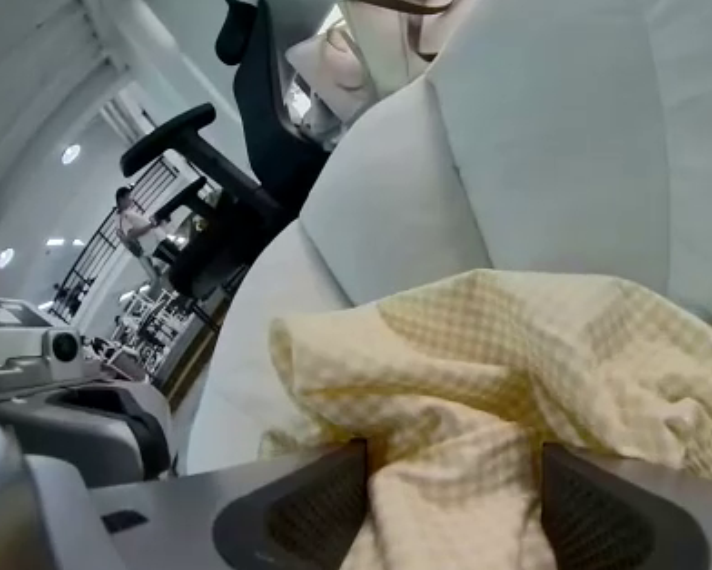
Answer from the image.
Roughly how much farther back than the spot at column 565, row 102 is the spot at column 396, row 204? About 132 millimetres
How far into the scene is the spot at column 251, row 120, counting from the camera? About 961 millimetres
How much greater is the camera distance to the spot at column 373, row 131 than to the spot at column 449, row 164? About 65 millimetres
